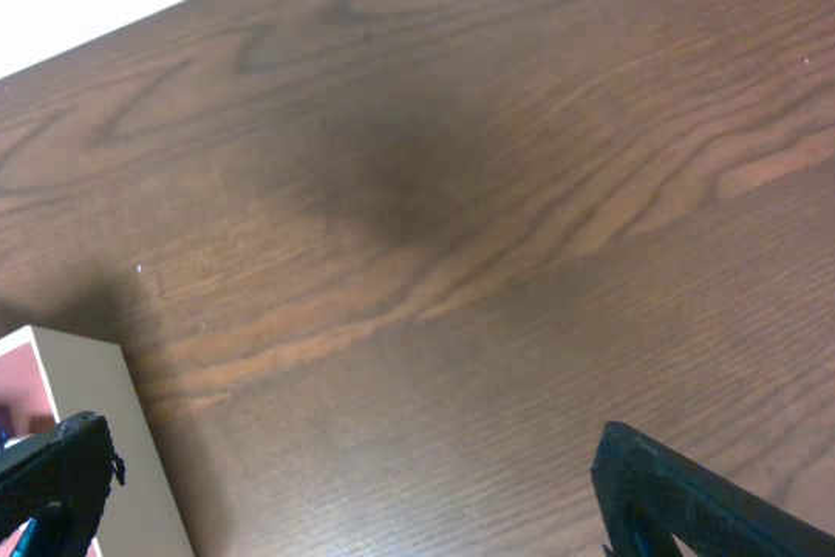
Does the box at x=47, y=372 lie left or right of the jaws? Left
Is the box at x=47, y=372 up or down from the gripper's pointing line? Down
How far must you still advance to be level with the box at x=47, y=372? About 158 mm
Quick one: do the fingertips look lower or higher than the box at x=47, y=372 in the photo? Lower
